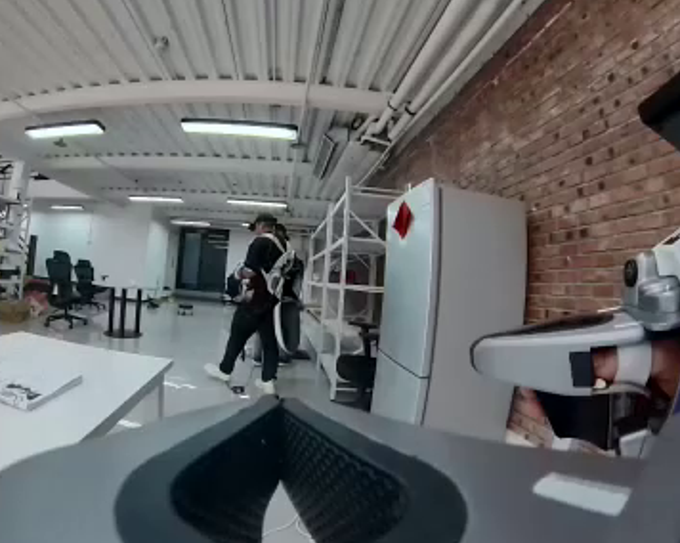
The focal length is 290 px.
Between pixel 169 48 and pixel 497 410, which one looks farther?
pixel 169 48

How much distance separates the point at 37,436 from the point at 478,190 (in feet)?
7.411

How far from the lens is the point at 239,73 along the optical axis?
2.172m

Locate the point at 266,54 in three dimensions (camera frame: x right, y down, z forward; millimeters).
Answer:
(-529, -1799, 1964)

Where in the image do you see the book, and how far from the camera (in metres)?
(18, 383), 0.341 metres

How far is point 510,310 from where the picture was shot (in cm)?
132.7

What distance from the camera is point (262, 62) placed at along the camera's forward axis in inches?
81.08

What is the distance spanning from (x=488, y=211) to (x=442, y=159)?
1209mm

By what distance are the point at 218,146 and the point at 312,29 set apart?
97.25 inches

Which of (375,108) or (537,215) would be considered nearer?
(537,215)

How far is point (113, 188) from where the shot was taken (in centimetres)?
385.6

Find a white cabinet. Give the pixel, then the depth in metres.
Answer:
[449, 310], 1.247 metres

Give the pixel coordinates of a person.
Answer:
(262,303)

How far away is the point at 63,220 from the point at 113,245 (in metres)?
1.246

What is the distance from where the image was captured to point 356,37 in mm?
1841

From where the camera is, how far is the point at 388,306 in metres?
1.590

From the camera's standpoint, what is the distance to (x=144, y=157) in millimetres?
3702

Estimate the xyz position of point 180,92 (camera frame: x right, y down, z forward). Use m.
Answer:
(-1.425, -1.701, 2.135)

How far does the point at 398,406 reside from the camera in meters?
1.368
